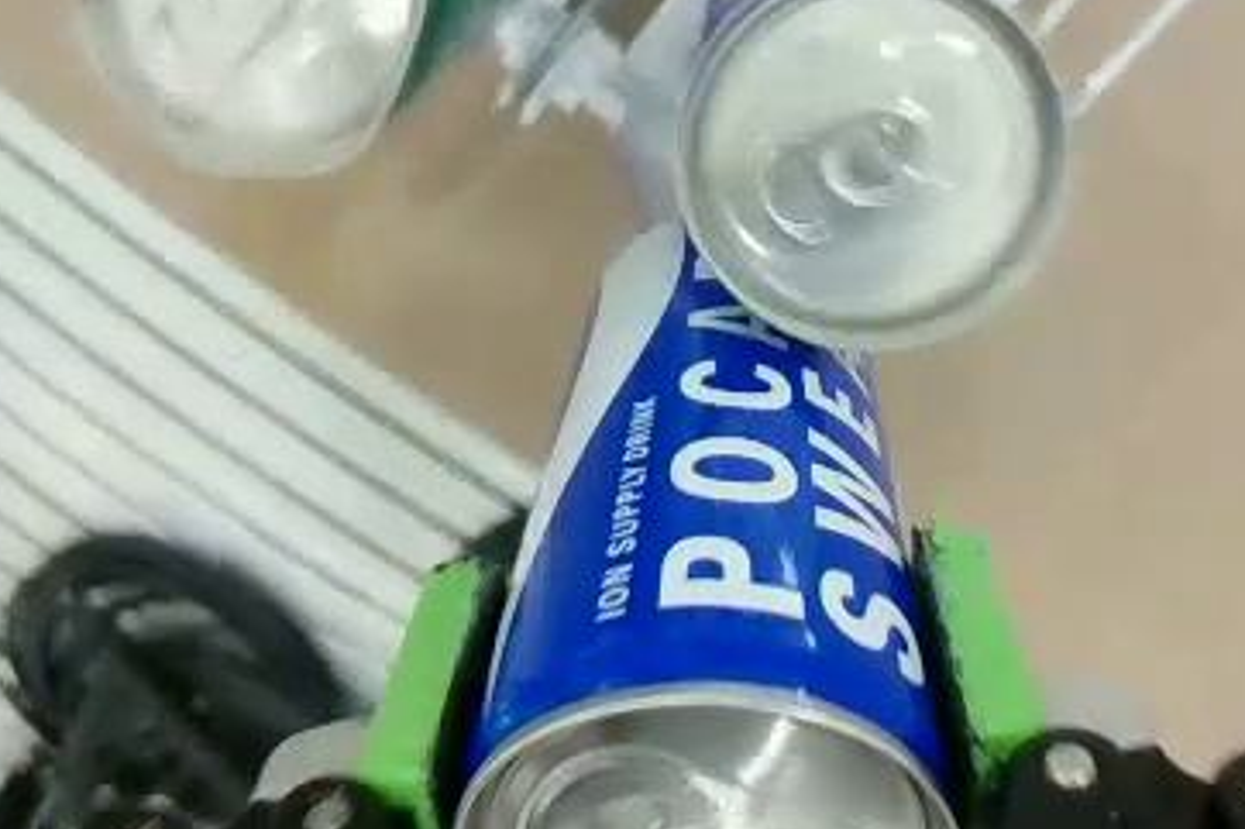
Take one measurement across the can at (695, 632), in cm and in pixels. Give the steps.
Real span ≈ 4.4 cm
Endpoints: (514, 586), (934, 694)
Span in the image = sqrt((934 - 514)^2 + (694 - 586)^2) = 434 px
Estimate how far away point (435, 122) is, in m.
0.304
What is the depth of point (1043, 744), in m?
0.106
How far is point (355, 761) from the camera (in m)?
0.108
